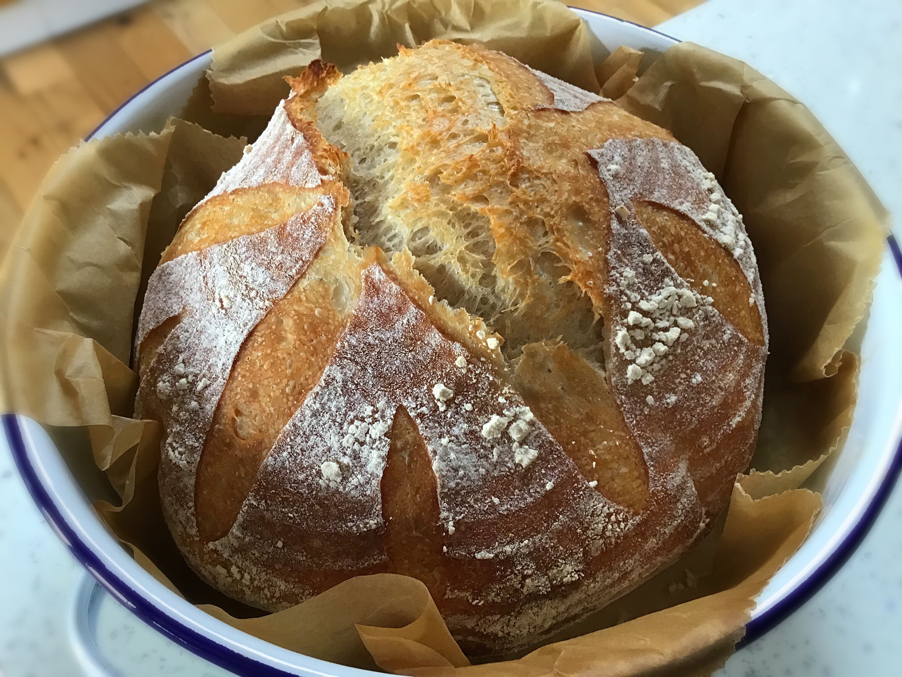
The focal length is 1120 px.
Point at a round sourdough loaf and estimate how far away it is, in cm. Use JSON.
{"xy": [451, 348], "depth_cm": 34.2}
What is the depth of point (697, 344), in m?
0.362
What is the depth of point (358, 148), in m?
0.385
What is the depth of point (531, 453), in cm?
34.1
